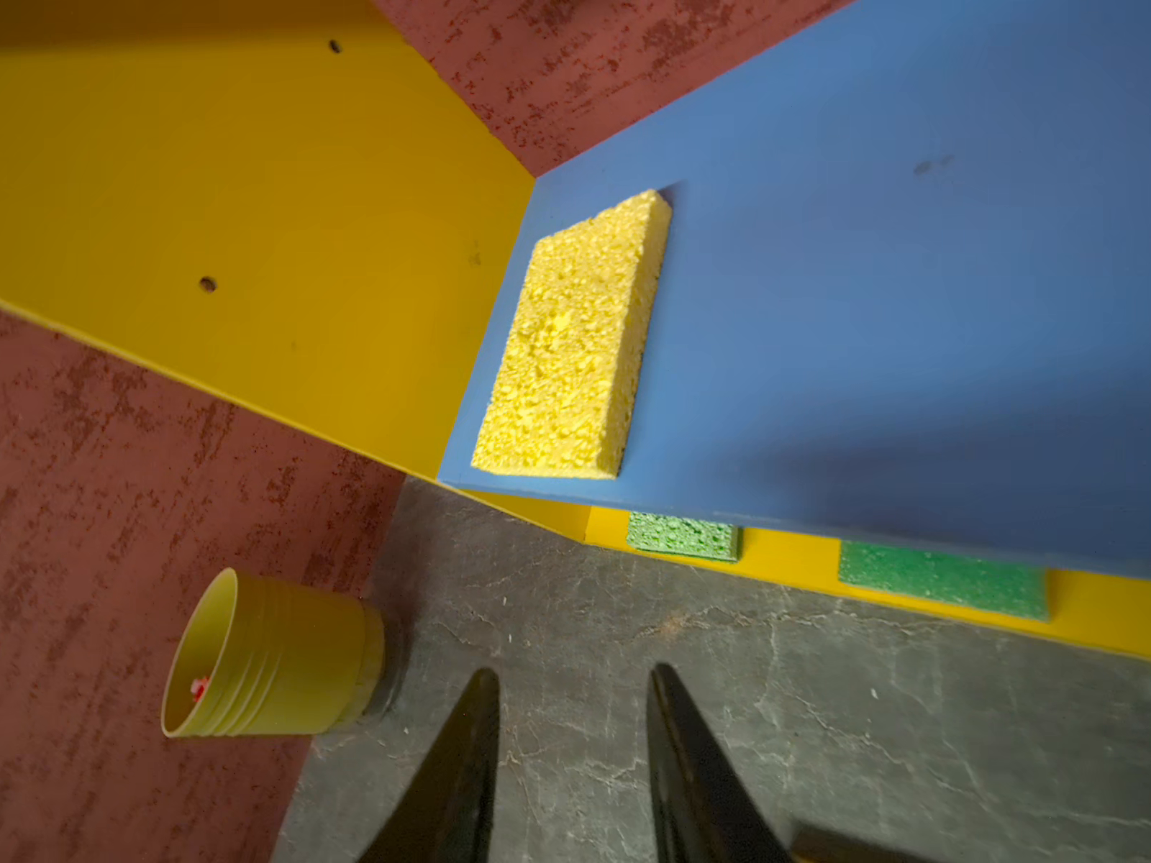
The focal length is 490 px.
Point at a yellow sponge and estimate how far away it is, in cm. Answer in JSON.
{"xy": [556, 421], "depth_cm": 19.6}
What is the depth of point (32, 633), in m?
0.414
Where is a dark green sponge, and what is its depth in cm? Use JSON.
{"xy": [1002, 588], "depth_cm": 18.4}
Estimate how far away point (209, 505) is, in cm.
50.6
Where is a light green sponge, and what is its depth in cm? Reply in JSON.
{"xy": [662, 534], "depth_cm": 29.2}
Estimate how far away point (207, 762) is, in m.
0.496
